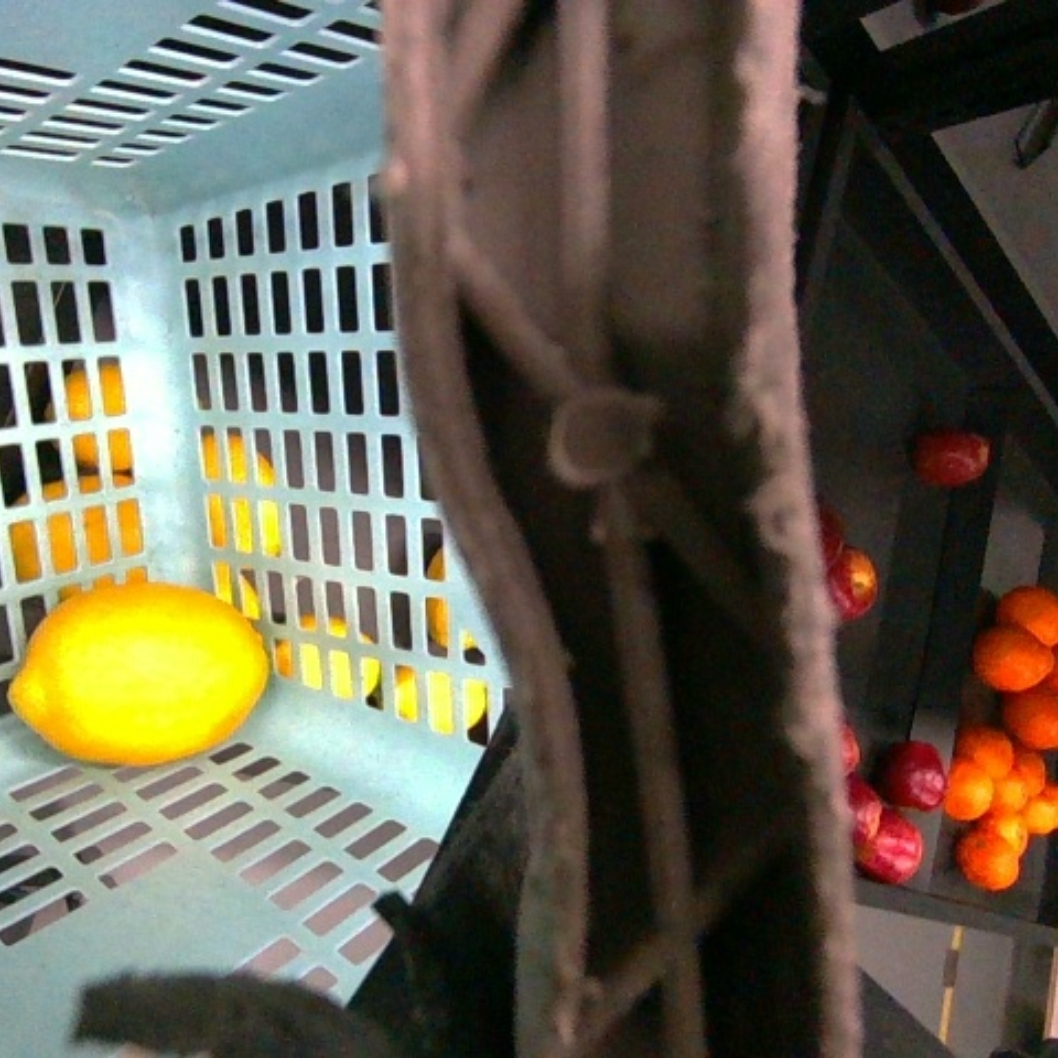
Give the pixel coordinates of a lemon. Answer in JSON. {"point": [139, 673]}
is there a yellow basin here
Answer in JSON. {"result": false}
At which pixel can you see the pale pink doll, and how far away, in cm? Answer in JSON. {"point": null, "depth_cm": null}
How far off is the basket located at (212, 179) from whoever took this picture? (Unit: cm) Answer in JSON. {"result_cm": 29.2}
